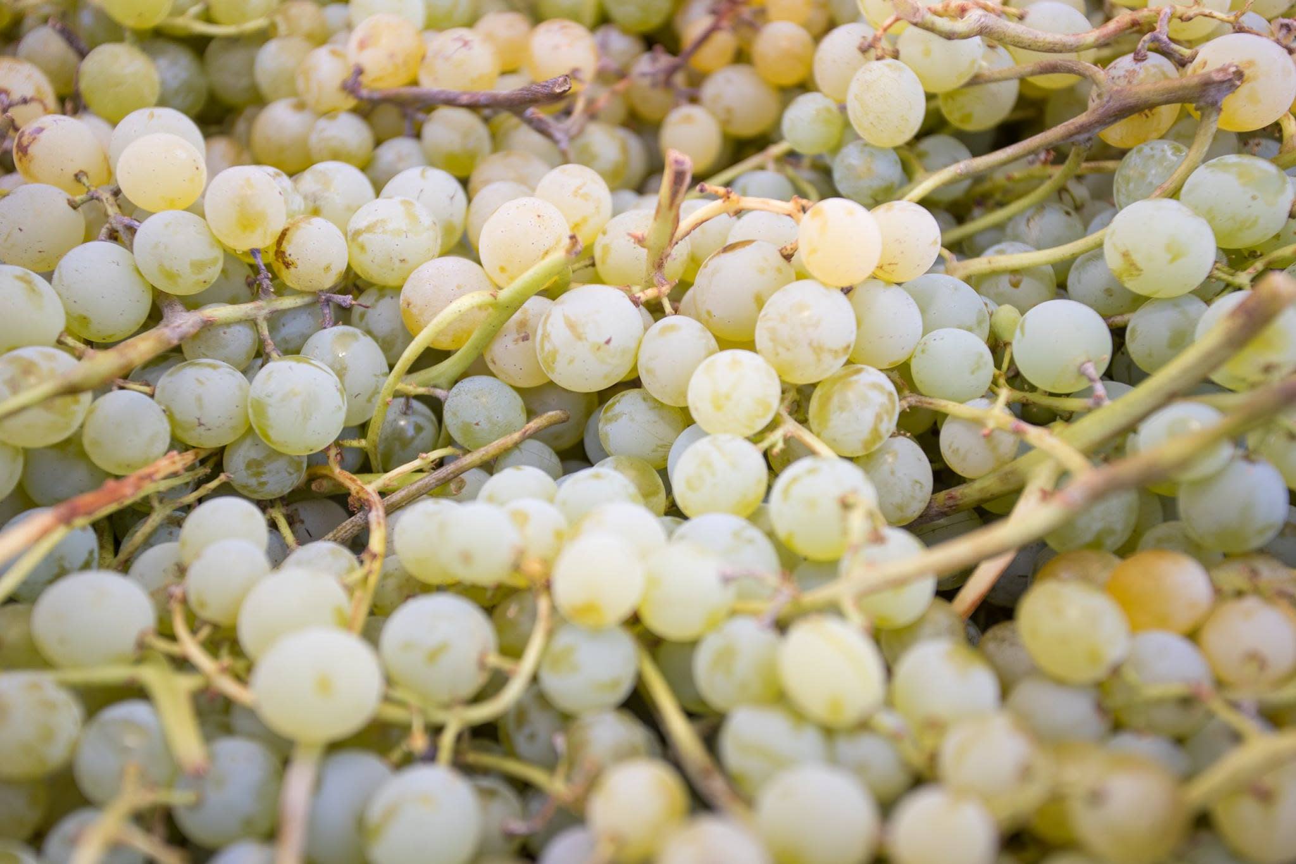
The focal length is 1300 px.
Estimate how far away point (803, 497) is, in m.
0.155
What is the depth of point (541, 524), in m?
0.155
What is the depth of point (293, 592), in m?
0.148
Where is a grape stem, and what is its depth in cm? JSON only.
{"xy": [1090, 122], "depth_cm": 19.0}
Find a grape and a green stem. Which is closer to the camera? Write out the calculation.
Grape: at (316, 684), depth ≈ 13.8 cm
Green stem: at (1020, 201), depth ≈ 20.6 cm
Depths: 13.8 < 20.6
Answer: grape
